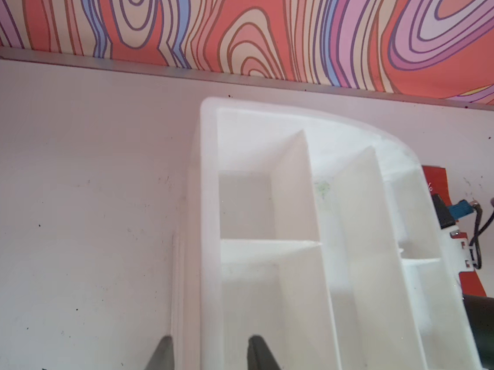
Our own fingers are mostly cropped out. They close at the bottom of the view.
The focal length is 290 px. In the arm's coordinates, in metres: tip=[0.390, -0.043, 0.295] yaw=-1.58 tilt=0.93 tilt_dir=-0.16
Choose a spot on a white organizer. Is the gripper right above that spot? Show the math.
White organizer: at (320, 263)
Spot straight below the gripper: (209, 353)
Offset right in the image: about 0.066 m
Offset up in the image: about 0.038 m
Image right, in the arm's axes = (cos(yaw), sin(yaw)) = (cos(-1.58), sin(-1.58)) = (-0.009, -1.000)
Image up, in the arm's axes = (-sin(yaw), cos(yaw)) = (1.000, -0.009)
Move = offset right * image right + offset up * image up = 0.066 * (-0.009, -1.000) + 0.038 * (1.000, -0.009) = (0.037, -0.066) m
New position = tip + move = (0.390, -0.043) + (0.037, -0.066) = (0.427, -0.109) m
Distance to move = sqrt(0.037^2 + (-0.066)^2) = 0.076 m
Lined up (within 0.02 m)? 0.076 >= 0.02, so no
